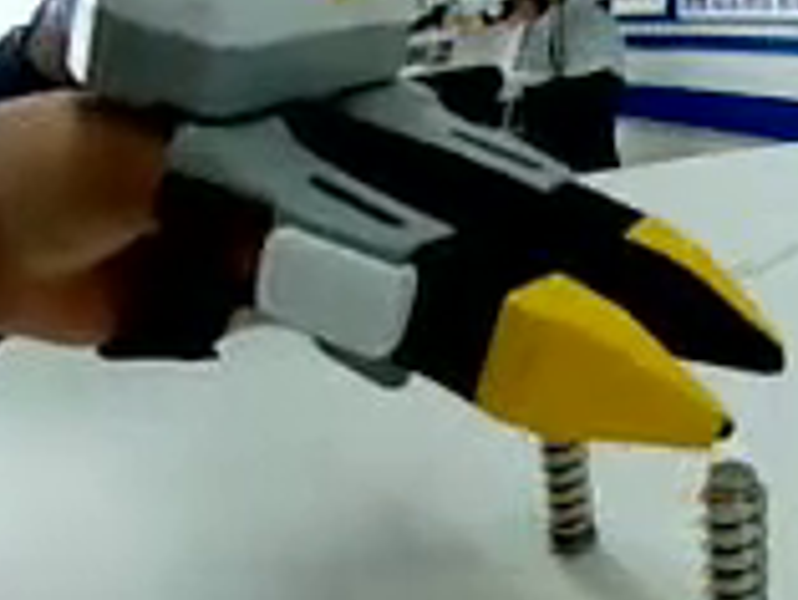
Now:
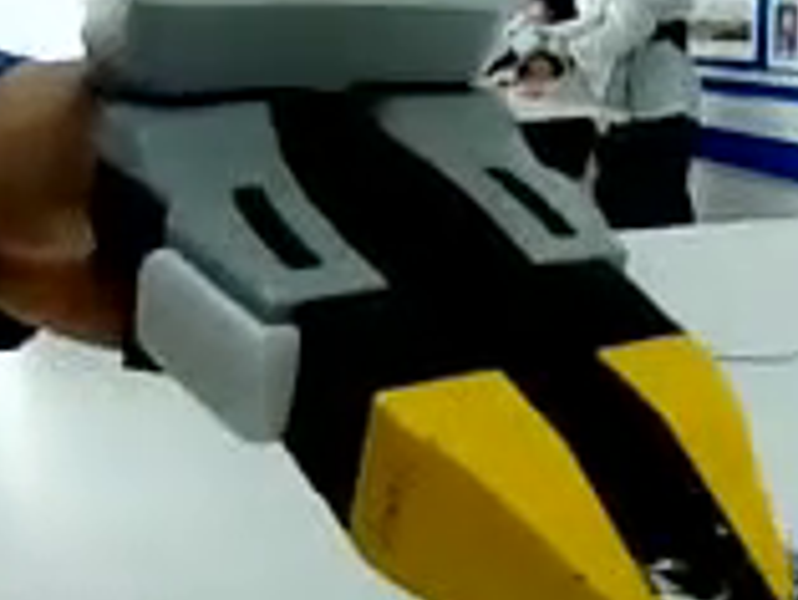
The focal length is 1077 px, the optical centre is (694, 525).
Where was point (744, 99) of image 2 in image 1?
[658, 51]
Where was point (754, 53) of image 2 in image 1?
[664, 5]
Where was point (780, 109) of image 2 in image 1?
[695, 58]
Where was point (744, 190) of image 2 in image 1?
[669, 141]
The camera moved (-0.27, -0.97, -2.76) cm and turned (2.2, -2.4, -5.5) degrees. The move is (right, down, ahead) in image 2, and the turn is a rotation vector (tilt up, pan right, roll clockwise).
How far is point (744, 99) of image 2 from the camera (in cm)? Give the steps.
Same point in image 1: (658, 51)
Lens distortion: too large to triangulate
Depth ≈ 393.1 cm
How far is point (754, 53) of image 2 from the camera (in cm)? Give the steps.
Same point in image 1: (664, 5)
Lens distortion: too large to triangulate
Depth ≈ 377.4 cm
